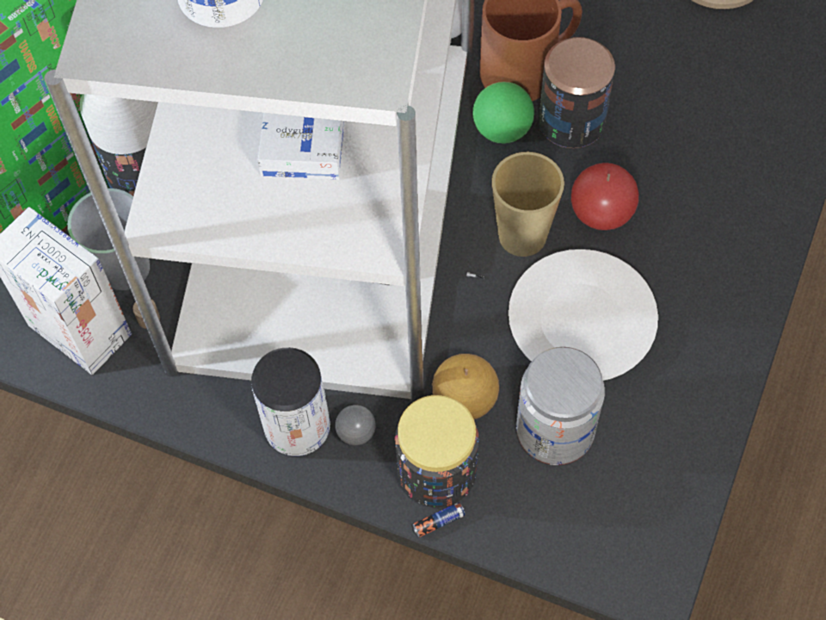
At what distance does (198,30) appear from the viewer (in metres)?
1.05

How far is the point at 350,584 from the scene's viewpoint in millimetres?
2286

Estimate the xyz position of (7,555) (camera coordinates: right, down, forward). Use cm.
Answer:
(-65.4, 39.6, 231.8)

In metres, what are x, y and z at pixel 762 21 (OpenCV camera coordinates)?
(0.407, -0.335, 1.675)

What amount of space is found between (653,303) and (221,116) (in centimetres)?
49.0

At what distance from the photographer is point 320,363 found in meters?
1.47

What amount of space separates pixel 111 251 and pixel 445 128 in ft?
1.31

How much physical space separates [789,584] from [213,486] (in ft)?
3.08

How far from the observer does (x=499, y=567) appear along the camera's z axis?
4.538ft

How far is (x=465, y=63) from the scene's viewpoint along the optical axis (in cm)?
163.5

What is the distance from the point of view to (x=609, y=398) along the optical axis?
4.795 feet

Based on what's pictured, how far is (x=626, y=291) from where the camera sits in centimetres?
150.5

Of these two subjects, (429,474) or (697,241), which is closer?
(429,474)

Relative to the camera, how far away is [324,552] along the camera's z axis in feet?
7.58

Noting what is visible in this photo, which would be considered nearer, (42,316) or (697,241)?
(42,316)

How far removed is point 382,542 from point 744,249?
981 millimetres

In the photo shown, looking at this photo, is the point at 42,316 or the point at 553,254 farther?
the point at 553,254
